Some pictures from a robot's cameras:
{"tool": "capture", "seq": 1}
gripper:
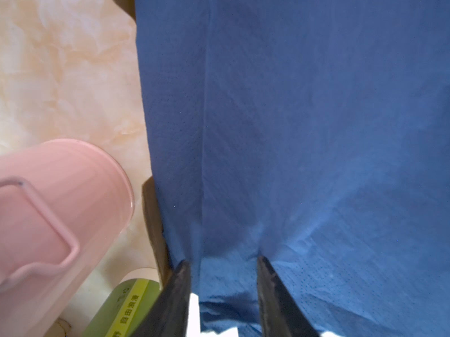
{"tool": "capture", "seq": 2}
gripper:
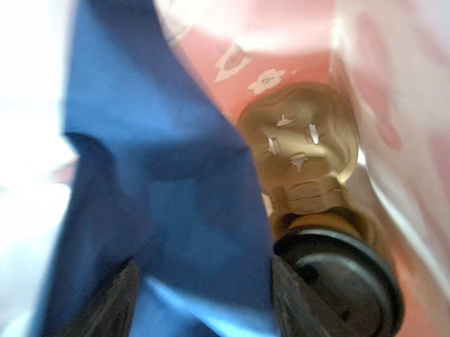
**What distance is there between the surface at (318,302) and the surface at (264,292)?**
26 mm

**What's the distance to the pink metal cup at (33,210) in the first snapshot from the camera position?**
85 mm

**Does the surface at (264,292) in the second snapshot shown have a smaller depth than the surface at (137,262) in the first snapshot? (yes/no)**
yes

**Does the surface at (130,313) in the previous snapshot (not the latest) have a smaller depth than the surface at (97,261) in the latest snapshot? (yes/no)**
no

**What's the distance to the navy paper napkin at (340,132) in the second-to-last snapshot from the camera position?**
85 mm

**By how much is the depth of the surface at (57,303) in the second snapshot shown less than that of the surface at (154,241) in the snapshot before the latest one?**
45 mm

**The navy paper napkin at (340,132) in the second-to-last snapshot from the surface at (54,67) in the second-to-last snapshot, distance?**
188 mm

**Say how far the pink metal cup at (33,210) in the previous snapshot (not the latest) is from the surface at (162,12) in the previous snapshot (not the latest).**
101 mm

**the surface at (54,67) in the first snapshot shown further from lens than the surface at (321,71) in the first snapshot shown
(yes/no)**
yes

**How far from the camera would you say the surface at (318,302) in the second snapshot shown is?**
72 mm

